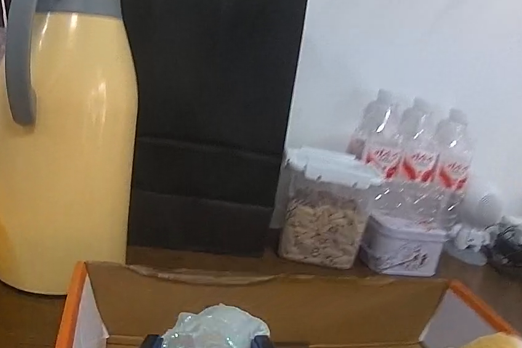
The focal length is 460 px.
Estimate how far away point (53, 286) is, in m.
0.402
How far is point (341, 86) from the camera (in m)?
0.613
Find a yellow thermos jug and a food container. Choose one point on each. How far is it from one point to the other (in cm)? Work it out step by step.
Yellow thermos jug: pixel (63, 121), depth ~ 35.5 cm
Food container: pixel (329, 201), depth ~ 53.2 cm
Gap across the image ~ 26.7 cm
Depth gap = 53.2 - 35.5 = 17.7 cm
Distance = sqrt(gap across the image**2 + depth gap**2) = sqrt(26.7**2 + 17.7**2) = 32.0 cm
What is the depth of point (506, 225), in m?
0.662
